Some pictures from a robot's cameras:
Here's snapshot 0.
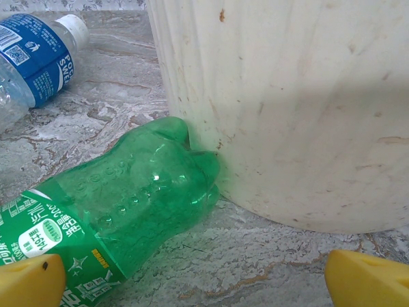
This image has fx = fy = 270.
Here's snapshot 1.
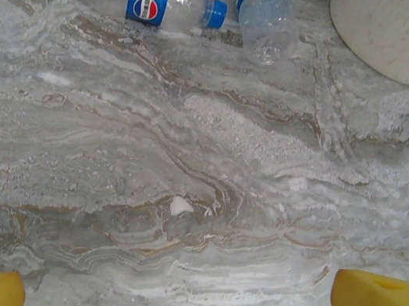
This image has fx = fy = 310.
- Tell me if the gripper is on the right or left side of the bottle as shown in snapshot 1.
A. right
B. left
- B
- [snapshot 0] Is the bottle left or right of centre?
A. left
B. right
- A
